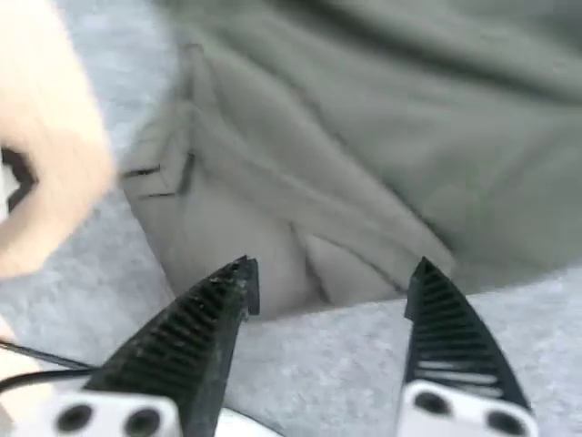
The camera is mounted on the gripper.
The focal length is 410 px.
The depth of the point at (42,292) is 19.5 centimeters.
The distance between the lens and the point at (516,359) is 23.7 centimeters.
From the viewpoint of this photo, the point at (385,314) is 21.3 centimeters away.
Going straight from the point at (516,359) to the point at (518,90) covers 15.8 centimeters.
